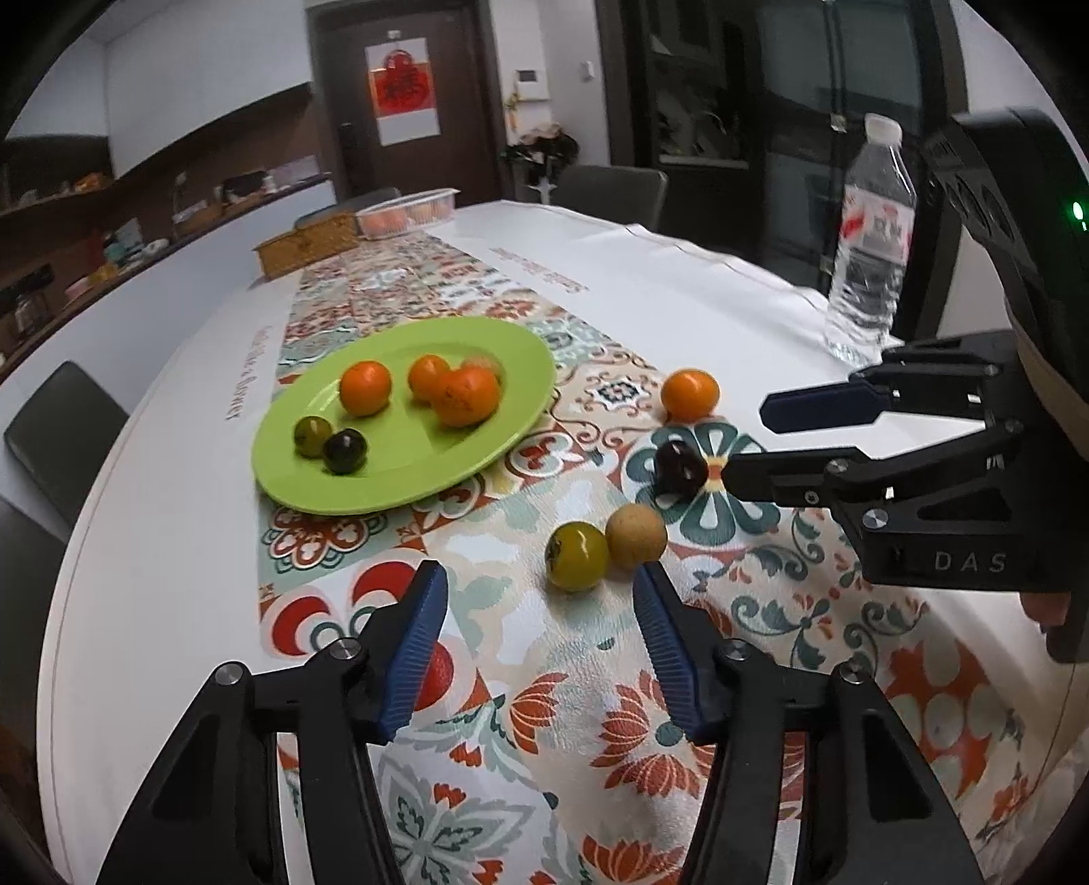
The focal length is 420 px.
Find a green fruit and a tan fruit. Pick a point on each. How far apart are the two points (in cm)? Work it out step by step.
Green fruit: pixel (576, 555), depth ≈ 15.8 cm
Tan fruit: pixel (636, 535), depth ≈ 16.2 cm
Offset across the image ≈ 2.5 cm
Depth offset = 16.2 − 15.8 = 0.4 cm
Straight-line distance = √(offset across the image² + depth offset²) = √(2.5² + 0.4²) = 2.5 cm
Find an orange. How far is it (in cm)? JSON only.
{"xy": [689, 393], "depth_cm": 23.0}
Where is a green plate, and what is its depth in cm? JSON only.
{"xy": [517, 355], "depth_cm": 28.9}
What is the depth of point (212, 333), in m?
0.566
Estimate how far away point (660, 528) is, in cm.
16.6
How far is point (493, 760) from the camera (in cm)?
12.1
